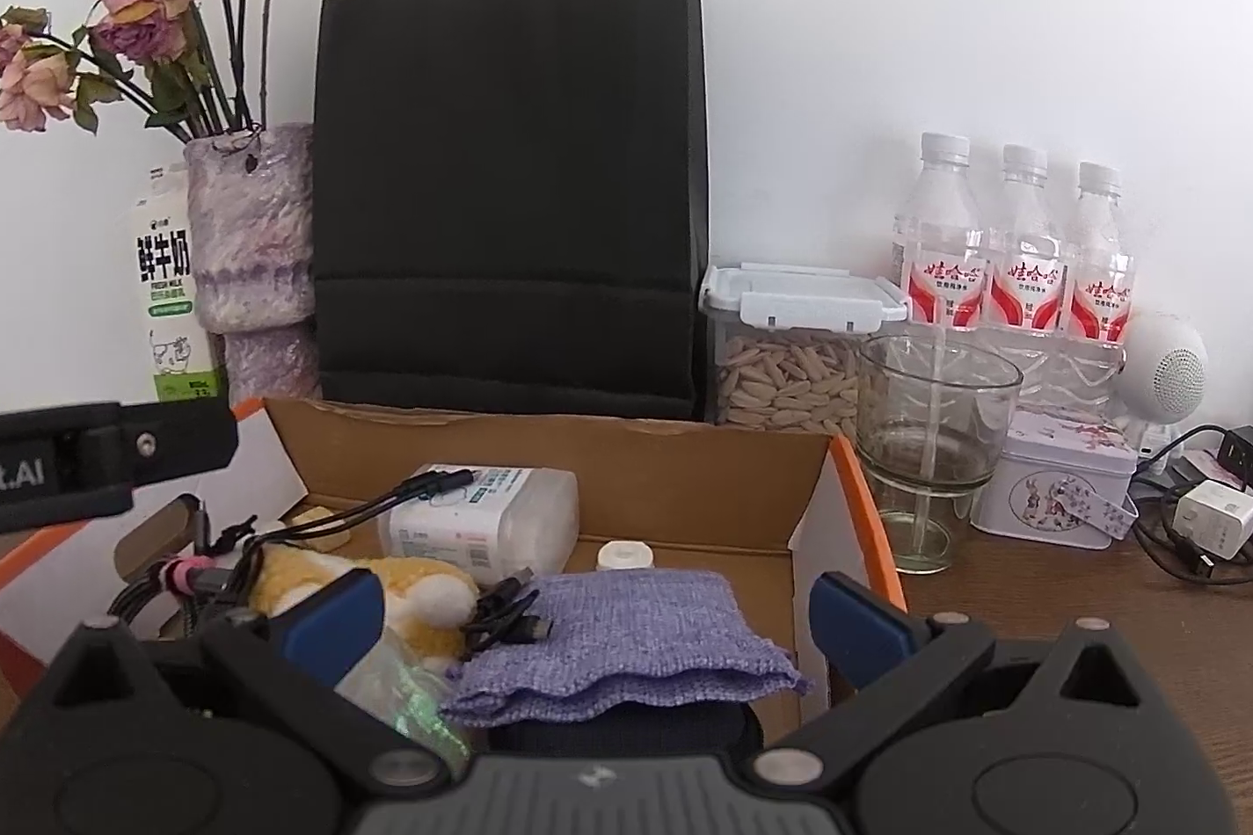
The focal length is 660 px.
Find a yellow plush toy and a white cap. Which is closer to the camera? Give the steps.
Yellow plush toy: pixel (433, 598), depth ≈ 21.9 cm
White cap: pixel (638, 549), depth ≈ 31.4 cm
Depths: 21.9 < 31.4
Answer: yellow plush toy
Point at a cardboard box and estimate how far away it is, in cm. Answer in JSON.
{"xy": [770, 510], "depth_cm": 31.4}
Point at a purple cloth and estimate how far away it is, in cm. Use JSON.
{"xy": [663, 637], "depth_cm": 16.4}
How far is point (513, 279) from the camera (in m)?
0.37
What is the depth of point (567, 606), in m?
0.21
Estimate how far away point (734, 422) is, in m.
0.37
